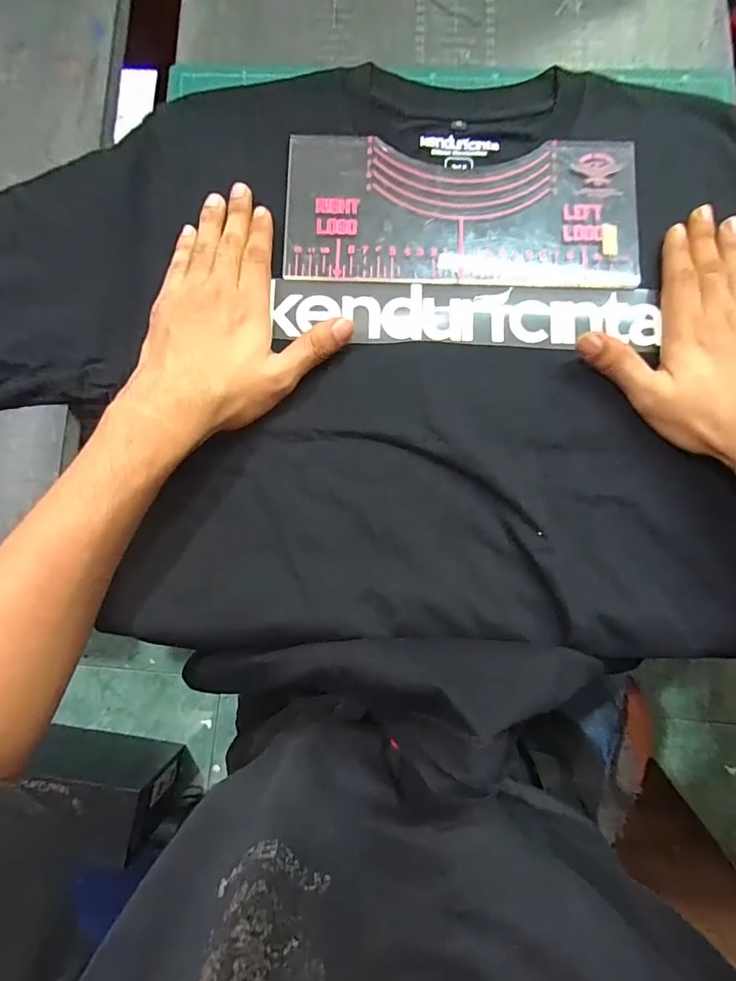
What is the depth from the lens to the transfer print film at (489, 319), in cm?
32.4
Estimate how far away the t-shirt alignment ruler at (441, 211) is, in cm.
33.2
